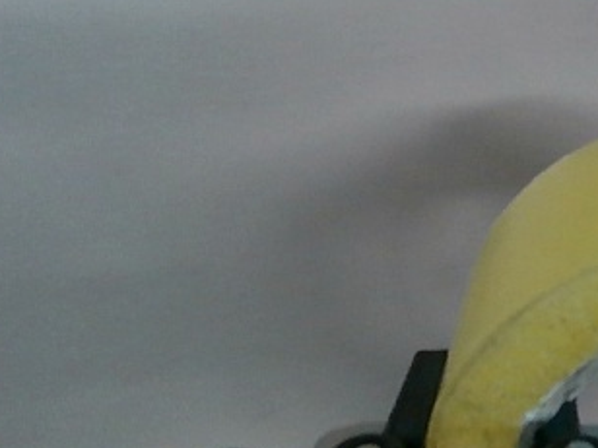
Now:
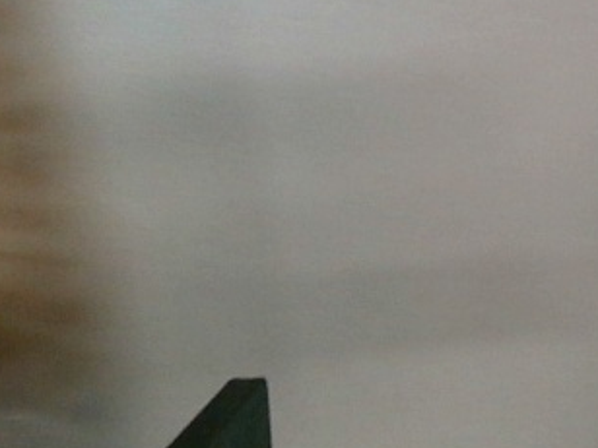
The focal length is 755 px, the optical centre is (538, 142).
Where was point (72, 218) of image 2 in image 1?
out of view
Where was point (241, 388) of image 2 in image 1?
on the gripper
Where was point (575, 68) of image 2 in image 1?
[233, 113]
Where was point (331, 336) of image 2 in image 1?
out of view
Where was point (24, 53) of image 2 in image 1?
out of view
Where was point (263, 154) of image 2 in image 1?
out of view
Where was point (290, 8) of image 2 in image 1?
out of view
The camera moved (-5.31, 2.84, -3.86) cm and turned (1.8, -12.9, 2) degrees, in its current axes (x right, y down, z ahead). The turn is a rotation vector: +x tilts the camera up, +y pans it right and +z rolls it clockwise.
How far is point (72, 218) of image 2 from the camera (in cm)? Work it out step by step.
Match in image 1: out of view, so can't triangulate
Depth ≈ 31.0 cm
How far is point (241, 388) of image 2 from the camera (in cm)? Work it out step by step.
Match in image 1: it moves with the camera, so can't triangulate
Depth ≈ 14.4 cm
